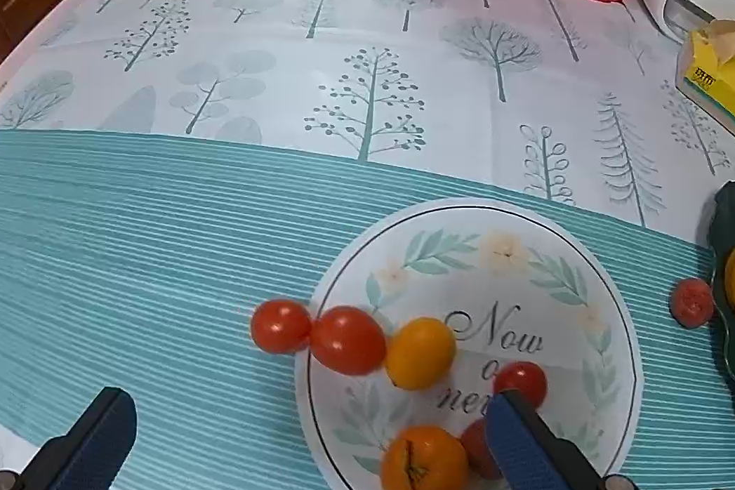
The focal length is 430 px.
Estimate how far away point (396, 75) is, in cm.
30.4
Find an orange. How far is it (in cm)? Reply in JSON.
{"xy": [426, 460], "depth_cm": 16.2}
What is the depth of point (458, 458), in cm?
16.3
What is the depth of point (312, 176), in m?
0.266
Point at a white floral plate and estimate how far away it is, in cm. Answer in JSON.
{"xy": [516, 288], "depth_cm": 22.4}
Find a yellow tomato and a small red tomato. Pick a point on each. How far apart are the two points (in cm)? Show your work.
Yellow tomato: pixel (422, 352), depth ~ 18.7 cm
Small red tomato: pixel (281, 323), depth ~ 20.1 cm
Gap in the image plane ~ 6.5 cm
Depth gap = 20.1 - 18.7 = 1.4 cm
Total distance = sqrt(gap in the image plane**2 + depth gap**2) = sqrt(6.5**2 + 1.4**2) = 6.6 cm
